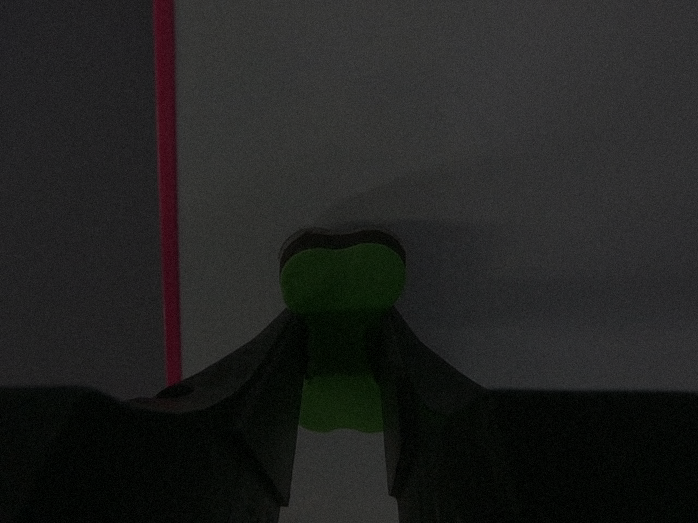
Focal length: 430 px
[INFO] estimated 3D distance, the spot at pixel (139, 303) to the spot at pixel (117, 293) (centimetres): 3.0
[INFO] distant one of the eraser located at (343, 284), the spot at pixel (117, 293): spot at pixel (117, 293)
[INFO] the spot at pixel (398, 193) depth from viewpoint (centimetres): 12.3
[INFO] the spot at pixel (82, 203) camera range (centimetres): 48.9
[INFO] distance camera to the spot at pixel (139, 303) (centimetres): 54.9
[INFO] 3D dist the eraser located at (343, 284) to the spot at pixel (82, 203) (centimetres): 48.8
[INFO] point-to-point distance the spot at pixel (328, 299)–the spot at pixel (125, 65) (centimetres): 52.2
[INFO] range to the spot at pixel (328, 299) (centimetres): 12.3
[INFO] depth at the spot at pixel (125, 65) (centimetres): 50.2
